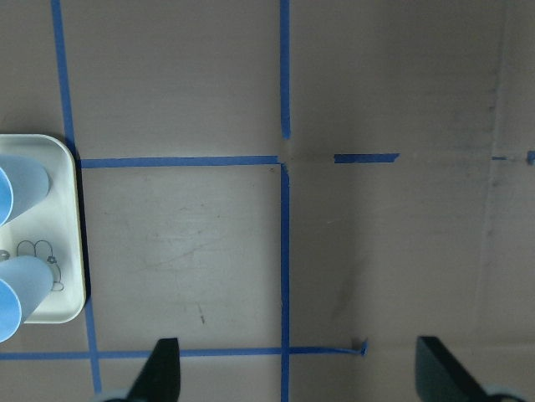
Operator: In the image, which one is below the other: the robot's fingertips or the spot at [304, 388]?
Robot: the spot at [304, 388]
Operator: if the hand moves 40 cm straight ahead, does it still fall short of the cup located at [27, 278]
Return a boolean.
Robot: false
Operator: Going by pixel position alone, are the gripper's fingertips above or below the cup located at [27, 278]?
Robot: below
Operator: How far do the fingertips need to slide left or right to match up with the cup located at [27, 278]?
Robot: left 26.8 cm
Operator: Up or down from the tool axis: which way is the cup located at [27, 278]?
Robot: down
